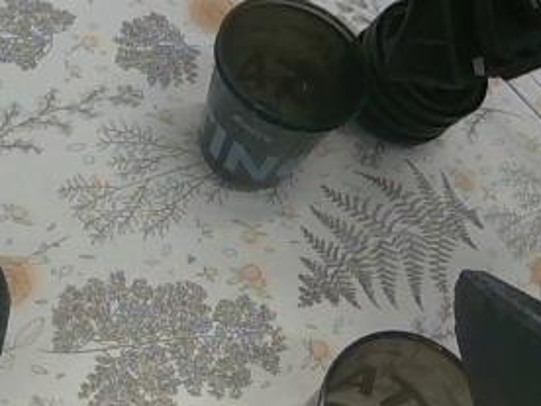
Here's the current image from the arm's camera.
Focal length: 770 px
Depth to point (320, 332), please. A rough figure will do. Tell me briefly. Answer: The scene depth at point (320, 332) is 46 cm.
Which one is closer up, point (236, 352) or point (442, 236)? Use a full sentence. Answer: Out of point (236, 352) and point (442, 236), closest to the camera is point (236, 352).
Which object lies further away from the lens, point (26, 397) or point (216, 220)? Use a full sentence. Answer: Measured from the camera, the farther of point (26, 397) and point (216, 220) is point (216, 220).
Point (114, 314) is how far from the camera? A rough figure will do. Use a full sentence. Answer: The estimated depth of point (114, 314) from the camera is 42 cm.
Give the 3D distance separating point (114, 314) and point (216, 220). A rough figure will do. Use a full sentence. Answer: In the real scene, point (114, 314) and point (216, 220) are separated by 9 cm, point to point.
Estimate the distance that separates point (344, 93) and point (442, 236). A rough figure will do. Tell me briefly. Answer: From point (344, 93) to point (442, 236) it is 14 cm.
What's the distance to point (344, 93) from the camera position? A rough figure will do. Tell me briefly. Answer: The scene depth at point (344, 93) is 44 cm.
